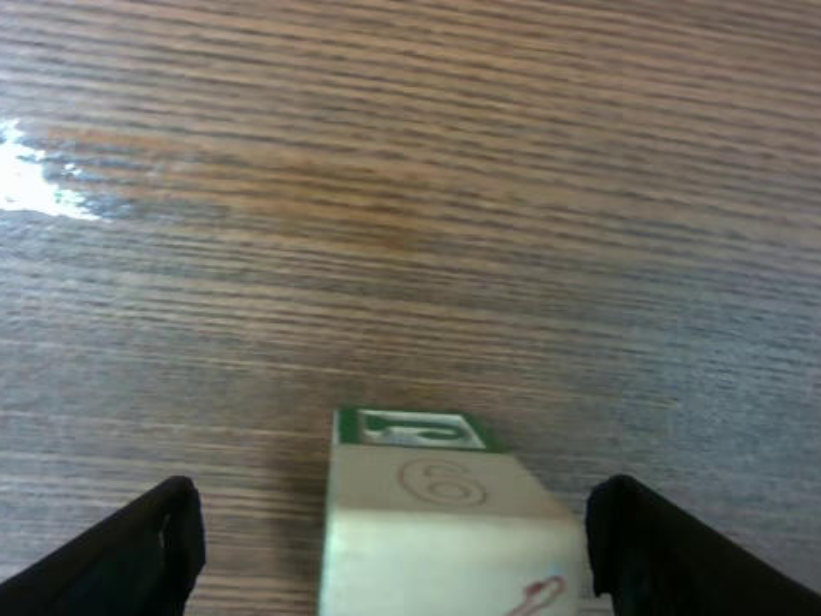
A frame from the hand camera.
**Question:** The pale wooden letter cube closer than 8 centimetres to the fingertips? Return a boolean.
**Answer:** true

